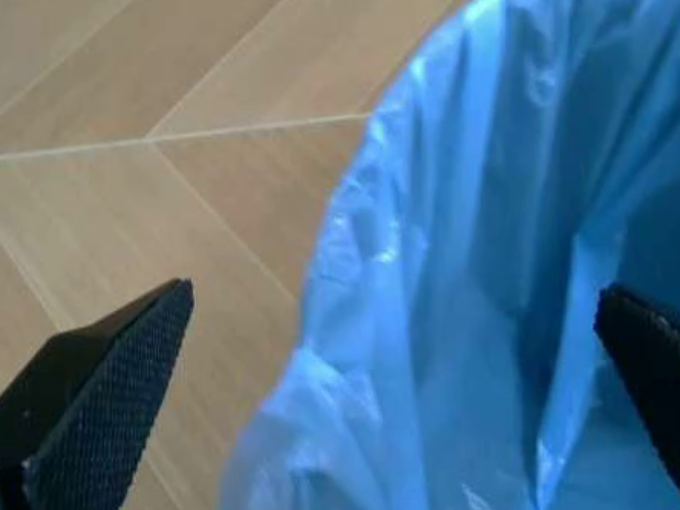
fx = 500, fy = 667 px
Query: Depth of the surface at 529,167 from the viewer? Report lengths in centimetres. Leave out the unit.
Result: 19.5
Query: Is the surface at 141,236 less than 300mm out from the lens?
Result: nope
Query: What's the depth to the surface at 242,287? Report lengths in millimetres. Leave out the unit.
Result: 406
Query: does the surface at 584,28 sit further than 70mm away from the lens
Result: yep
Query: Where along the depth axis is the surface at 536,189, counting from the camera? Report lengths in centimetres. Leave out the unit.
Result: 20.1
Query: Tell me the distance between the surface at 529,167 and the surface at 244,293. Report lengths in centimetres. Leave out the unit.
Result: 26.3
